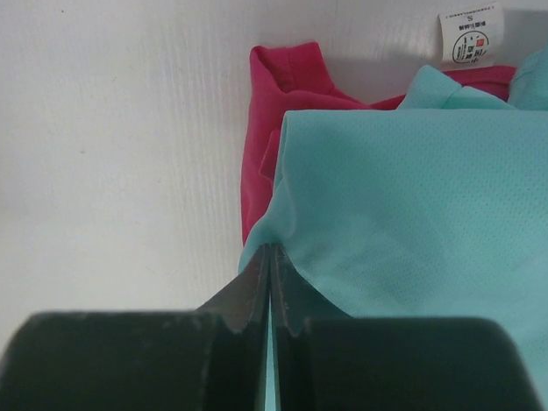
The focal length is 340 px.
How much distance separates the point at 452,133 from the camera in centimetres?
11.2

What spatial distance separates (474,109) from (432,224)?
0.134ft

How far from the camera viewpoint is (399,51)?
0.551 ft

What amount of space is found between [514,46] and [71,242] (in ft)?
1.022

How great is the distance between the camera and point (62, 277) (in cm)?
29.0

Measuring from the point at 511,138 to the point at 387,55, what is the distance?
82 mm

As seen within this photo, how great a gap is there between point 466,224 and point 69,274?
29.7 cm

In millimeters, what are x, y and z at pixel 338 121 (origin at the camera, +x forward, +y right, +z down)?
(115, 21, -28)

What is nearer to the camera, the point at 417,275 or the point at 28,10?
the point at 417,275

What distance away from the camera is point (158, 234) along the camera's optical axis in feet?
0.814

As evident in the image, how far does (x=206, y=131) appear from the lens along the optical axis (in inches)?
8.10

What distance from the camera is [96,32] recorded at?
0.632ft

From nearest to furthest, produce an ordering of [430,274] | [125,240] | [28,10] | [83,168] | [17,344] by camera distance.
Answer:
[17,344] < [430,274] < [28,10] < [83,168] < [125,240]

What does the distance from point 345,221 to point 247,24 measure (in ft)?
0.385

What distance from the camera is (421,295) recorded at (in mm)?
131

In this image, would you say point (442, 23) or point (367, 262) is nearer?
point (367, 262)

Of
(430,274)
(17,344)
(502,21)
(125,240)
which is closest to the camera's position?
(17,344)

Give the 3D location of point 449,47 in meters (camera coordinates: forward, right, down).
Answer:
(0.163, 0.083, -0.075)

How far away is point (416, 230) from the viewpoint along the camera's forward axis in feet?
0.398

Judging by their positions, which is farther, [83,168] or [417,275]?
[83,168]

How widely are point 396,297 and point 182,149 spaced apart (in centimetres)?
15.0

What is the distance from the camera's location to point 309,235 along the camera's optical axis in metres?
0.132

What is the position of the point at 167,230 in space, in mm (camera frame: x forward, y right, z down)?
(245, -76, 18)
